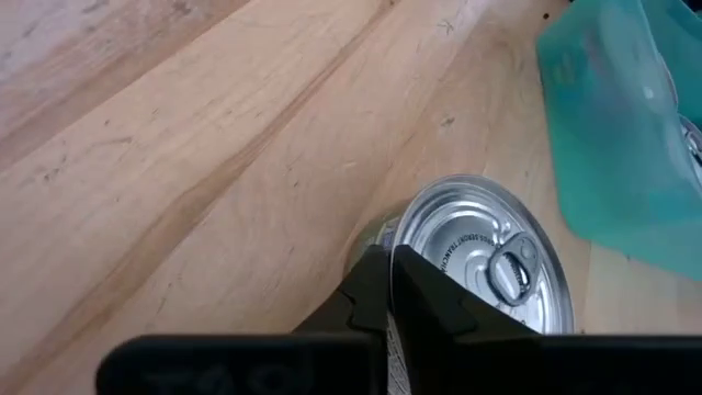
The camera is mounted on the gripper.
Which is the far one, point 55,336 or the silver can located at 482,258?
The silver can located at 482,258, I'd say.
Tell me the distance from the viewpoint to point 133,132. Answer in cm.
About 9.9cm from the camera.
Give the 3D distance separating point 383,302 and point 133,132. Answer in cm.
My estimate is 8.3cm.
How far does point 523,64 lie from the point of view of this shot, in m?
Its depth is about 0.202m.
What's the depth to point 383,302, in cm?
About 6.9cm.
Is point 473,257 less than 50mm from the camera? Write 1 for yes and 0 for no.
0
